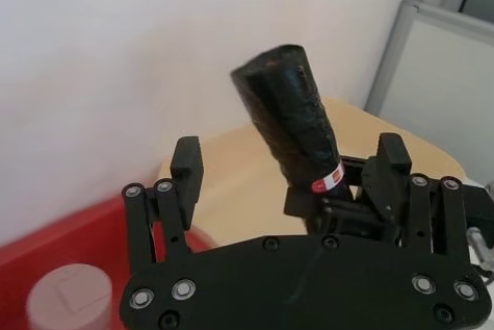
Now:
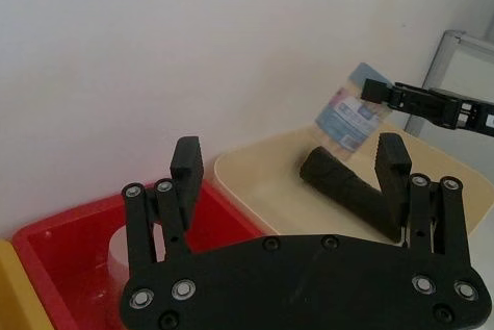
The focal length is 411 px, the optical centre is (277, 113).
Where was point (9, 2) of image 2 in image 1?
out of view
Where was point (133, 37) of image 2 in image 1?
[34, 41]
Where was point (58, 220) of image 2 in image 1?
out of view
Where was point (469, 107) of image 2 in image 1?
moved
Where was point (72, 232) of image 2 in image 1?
out of view
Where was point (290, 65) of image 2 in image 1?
[238, 51]
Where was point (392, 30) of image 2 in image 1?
[348, 3]
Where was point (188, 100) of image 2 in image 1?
[119, 105]
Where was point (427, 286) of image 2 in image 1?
on the gripper
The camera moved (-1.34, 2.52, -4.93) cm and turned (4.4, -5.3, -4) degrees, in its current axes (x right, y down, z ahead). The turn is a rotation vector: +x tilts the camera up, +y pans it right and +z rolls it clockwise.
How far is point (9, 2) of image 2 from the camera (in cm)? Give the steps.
Match in image 1: out of view, so can't triangulate
Depth: about 25.2 cm
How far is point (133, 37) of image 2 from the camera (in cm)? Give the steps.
Match in image 1: (34, 41)
Lens distortion: small
Without the rotation = (34, 41) rotated by (-4.4, 5.3, 4) degrees = (89, 61)
Disparity in x = 89 - 133 = -44 px
Pixels from centre = 89 - 277 = -188 px
Depth = (focal length * move right - pixels from centre * move ahead) / disparity = (411 * (-1.34) - (-188) * (-4.93)) / (-44) = (-550.74 - 926.84) / (-44) = -1477.58 / (-44) = 33.6 cm
